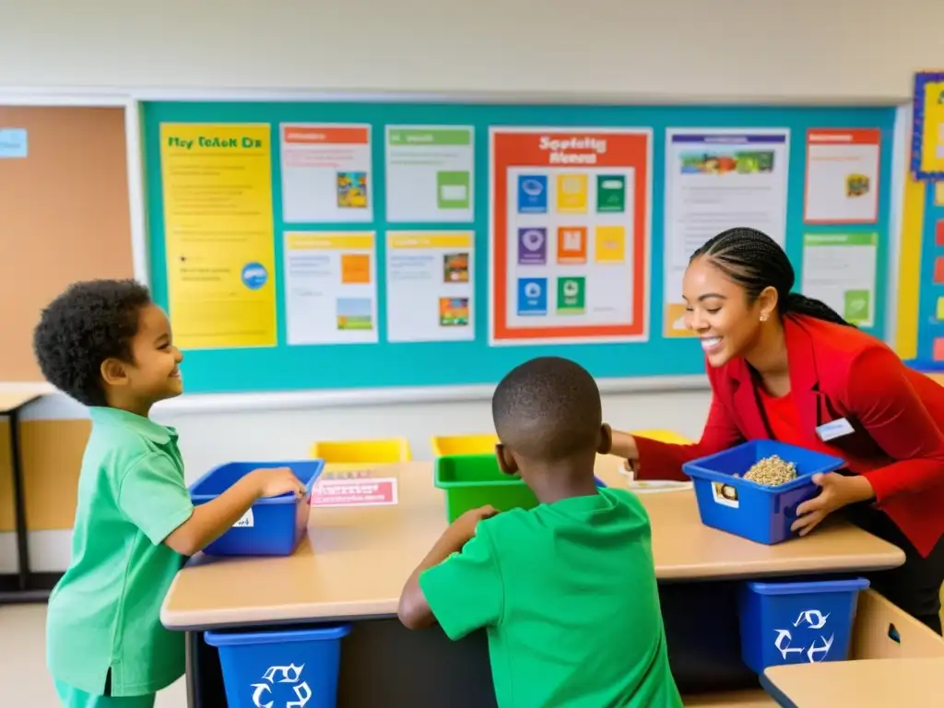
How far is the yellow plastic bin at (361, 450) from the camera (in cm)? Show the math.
Edges: (311, 453), (410, 449)
True size ≈ 38.4 cm
Size in the image = sqrt((410 - 311)^2 + (453 - 449)^2) = 99 px
Focal length ≈ 780 px
Depth = focal length * true size / size in the image = 780 * 38.4 / 99 = 302.5 cm
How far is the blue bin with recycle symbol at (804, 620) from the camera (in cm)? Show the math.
Edges: (740, 587), (869, 587)
True size ≈ 26.7 cm
Size in the image = 869 - 740 = 129 px
Depth = focal length * true size / size in the image = 780 * 26.7 / 129 = 161.4 cm
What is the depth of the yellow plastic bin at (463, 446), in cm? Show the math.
Edges: (430, 446), (496, 442)
True size ≈ 26.3 cm
Size in the image = sqrt((496 - 430)^2 + (446 - 442)^2) = 66 px
Depth = focal length * true size / size in the image = 780 * 26.3 / 66 = 310.8 cm
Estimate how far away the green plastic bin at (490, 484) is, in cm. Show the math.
Edges: (435, 486), (528, 487)
True size ≈ 19.7 cm
Size in the image = sqrt((528 - 435)^2 + (487 - 486)^2) = 93 px
Depth = focal length * true size / size in the image = 780 * 19.7 / 93 = 165.2 cm
